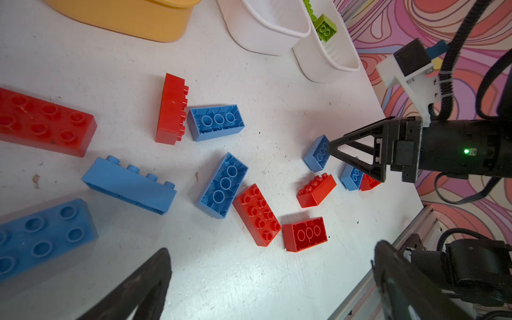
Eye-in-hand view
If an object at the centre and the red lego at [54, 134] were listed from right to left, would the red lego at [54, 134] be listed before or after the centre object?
after
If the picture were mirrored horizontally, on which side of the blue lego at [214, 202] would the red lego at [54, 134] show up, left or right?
right
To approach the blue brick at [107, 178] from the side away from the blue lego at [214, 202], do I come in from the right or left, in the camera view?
left
